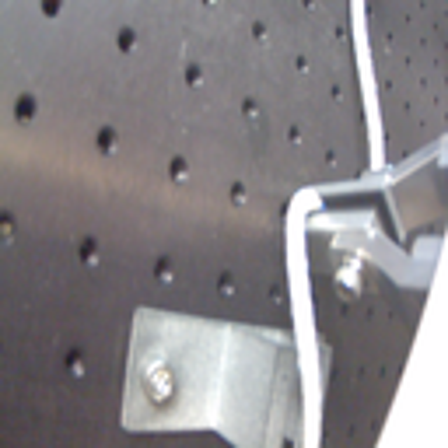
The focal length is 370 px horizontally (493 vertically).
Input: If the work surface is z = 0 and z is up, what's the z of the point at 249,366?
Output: It's 0.6 inches up.
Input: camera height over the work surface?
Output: The camera is at 4.0 inches.
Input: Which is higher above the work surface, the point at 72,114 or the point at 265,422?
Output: The point at 265,422 is higher.
